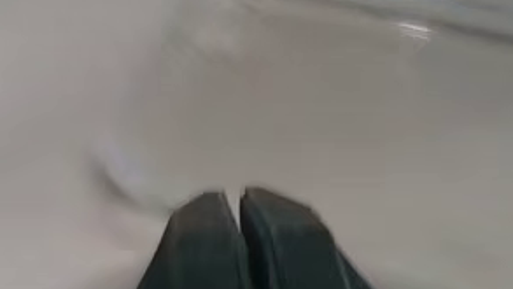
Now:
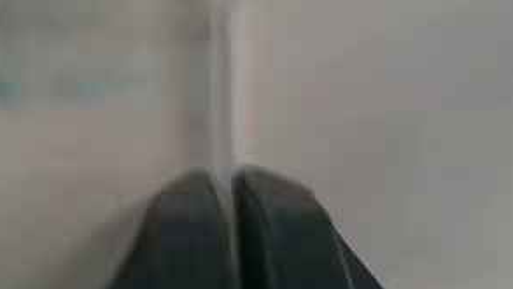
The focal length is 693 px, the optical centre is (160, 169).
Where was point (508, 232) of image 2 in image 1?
out of view
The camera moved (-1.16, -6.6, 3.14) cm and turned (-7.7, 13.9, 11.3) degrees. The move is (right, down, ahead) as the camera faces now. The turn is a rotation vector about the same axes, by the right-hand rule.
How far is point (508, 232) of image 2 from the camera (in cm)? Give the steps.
In image 1: out of view, so can't triangulate
Depth by eye ≈ 10.0 cm
